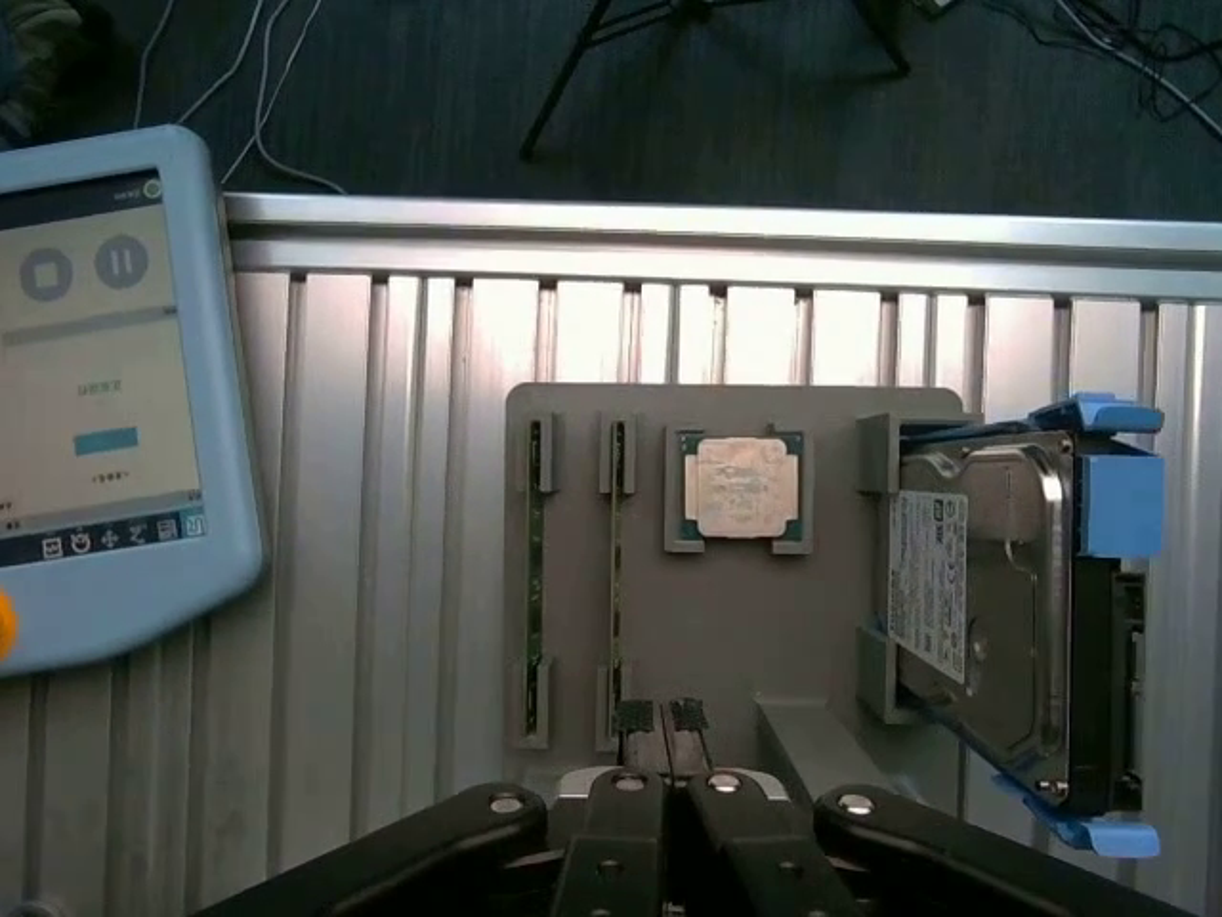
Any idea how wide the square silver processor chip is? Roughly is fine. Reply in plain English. Width-wise, the square silver processor chip comes in at 0.05 meters.
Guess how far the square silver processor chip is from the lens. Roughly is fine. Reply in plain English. The square silver processor chip is at a depth of 0.33 meters.
